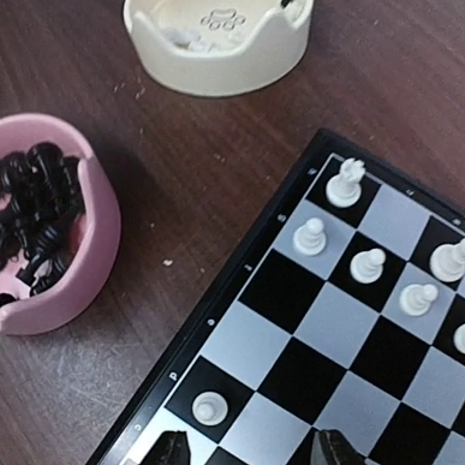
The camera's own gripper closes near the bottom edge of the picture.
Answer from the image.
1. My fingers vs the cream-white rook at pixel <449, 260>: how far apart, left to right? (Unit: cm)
Right: 10.2 centimetres
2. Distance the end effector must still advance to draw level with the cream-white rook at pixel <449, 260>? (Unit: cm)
~10.4 centimetres
